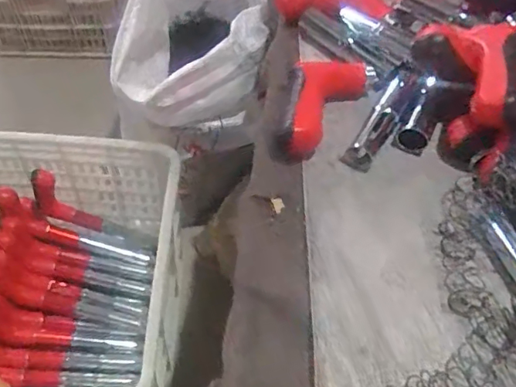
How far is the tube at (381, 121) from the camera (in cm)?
49.5
